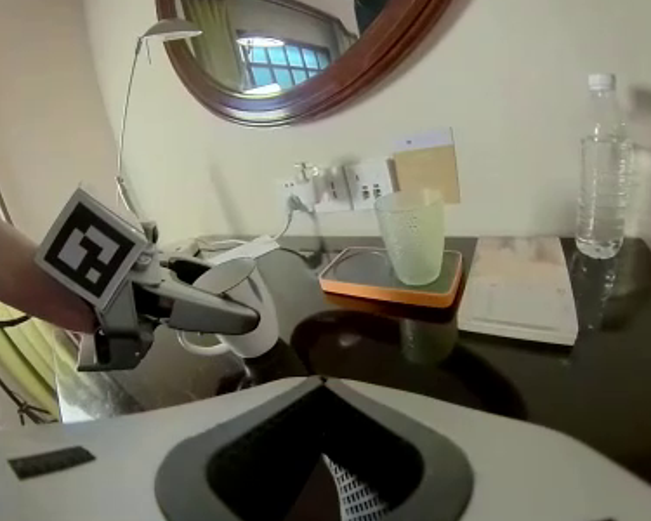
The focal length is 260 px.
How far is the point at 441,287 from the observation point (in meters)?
0.28

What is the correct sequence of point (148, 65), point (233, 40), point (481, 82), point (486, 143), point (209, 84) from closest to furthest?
point (481, 82) < point (486, 143) < point (233, 40) < point (209, 84) < point (148, 65)

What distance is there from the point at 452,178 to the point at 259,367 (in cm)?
38.0

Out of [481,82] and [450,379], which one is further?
[481,82]

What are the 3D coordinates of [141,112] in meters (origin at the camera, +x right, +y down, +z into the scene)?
(-0.693, -0.546, 0.777)

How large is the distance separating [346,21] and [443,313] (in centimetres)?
44.1

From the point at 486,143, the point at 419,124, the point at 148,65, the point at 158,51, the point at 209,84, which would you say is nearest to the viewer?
the point at 486,143

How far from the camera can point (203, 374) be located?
285 mm

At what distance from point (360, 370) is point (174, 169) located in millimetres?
908

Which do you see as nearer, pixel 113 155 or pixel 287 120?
pixel 287 120

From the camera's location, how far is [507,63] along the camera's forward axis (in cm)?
24.9

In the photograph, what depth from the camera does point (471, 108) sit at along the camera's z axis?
0.31m

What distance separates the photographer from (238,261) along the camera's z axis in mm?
282

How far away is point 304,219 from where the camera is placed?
0.59 meters

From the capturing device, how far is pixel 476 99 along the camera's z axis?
297 millimetres

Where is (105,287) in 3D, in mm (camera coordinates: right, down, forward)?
(-163, 22, 161)

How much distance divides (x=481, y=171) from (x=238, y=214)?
614mm

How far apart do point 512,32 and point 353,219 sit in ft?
1.33

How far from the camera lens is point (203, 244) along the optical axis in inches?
30.98

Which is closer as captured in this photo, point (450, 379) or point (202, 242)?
point (450, 379)

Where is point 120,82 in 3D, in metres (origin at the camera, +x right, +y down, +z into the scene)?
(-0.832, -0.704, 0.764)

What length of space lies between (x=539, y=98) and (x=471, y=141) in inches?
4.44

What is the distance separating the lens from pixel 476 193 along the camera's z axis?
36.4 cm
